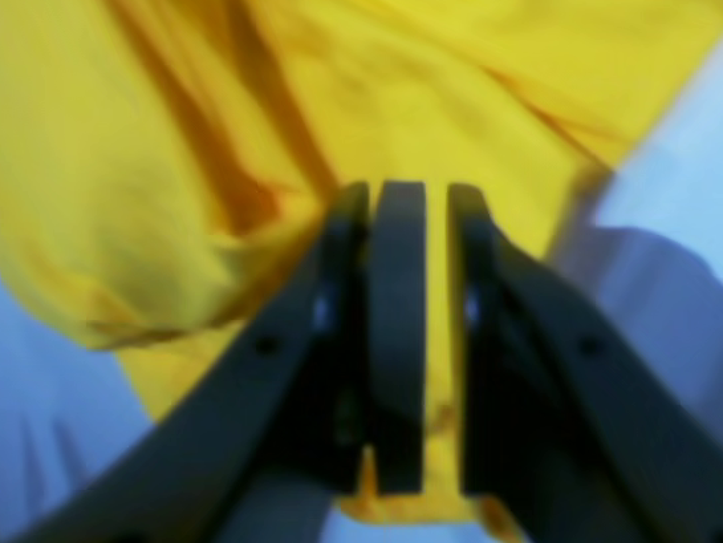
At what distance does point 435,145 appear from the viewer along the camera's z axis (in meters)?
0.21

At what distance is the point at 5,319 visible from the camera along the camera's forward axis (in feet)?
1.26

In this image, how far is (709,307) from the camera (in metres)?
0.17

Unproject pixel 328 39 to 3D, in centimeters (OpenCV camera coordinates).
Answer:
(-0.9, -7.0, 22.4)

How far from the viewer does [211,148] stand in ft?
0.79

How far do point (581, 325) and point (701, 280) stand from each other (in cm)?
10.7

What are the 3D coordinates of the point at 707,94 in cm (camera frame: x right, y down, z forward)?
(8.0, -4.1, 16.3)

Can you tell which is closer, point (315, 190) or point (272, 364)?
point (272, 364)

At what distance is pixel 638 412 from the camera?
6.9 cm

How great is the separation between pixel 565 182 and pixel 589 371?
119 millimetres

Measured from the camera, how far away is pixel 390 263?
93mm

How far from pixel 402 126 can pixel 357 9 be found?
0.119ft

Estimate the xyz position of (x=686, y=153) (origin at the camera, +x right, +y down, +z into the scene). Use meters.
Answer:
(0.078, -0.028, 0.168)

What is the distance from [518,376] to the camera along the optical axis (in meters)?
0.08

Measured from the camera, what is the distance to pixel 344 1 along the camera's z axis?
218 mm

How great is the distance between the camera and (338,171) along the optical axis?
234 mm

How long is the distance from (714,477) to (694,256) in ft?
0.40

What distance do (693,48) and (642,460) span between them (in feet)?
0.43

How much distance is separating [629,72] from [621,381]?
12.2 centimetres
